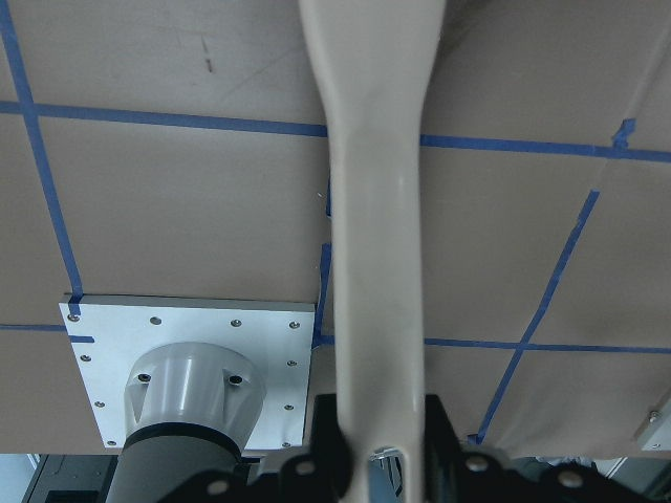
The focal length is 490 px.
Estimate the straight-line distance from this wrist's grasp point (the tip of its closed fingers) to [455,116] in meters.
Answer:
0.30

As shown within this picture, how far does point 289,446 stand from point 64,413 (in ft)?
0.93

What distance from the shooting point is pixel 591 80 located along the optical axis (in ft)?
1.25

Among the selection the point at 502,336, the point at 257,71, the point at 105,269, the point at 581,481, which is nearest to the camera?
the point at 581,481

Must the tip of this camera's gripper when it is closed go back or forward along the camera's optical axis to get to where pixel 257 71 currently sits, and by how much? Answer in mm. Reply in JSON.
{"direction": "forward", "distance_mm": 204}

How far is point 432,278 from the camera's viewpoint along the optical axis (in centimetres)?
49.6

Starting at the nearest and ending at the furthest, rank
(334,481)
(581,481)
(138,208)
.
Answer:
(581,481), (334,481), (138,208)

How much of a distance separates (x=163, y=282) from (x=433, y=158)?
0.28 m

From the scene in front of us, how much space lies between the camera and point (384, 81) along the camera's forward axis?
125mm

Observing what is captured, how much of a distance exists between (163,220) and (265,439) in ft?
1.10

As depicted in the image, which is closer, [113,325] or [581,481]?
[581,481]

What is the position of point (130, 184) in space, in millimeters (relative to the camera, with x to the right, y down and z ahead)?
(-177, -58, 415)

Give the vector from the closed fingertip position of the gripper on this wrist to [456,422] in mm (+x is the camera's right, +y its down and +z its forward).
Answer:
(147, 171, 494)

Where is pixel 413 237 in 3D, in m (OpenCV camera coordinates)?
(0.020, -0.004, 0.130)

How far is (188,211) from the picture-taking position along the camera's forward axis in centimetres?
43.4

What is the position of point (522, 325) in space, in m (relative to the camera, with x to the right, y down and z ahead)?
(0.207, 0.081, 0.546)

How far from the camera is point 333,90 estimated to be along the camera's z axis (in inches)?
4.97

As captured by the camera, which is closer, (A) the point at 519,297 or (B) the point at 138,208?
(B) the point at 138,208

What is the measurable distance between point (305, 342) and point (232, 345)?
3.09 inches

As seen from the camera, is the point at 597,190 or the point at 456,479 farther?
the point at 597,190

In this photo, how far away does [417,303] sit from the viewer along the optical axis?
13.2 centimetres

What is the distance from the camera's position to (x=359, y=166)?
127 mm

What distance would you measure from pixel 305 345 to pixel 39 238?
275 mm

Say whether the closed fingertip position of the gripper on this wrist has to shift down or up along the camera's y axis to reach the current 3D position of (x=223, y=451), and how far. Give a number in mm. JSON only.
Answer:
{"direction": "down", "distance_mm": 132}

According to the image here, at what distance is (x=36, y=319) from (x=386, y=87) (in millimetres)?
508

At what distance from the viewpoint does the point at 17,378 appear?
21.78 inches

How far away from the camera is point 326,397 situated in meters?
0.15
